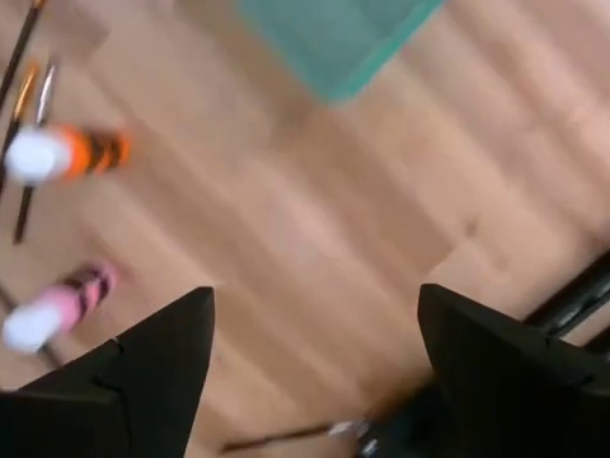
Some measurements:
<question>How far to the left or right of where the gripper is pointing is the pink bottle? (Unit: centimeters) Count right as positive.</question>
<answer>-16.1</answer>
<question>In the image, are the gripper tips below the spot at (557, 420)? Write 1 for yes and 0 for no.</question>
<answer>0</answer>
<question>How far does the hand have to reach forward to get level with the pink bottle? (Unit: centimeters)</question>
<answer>12.4</answer>
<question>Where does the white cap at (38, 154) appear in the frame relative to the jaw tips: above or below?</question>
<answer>above</answer>
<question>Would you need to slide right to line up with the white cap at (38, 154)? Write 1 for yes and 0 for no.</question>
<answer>0</answer>
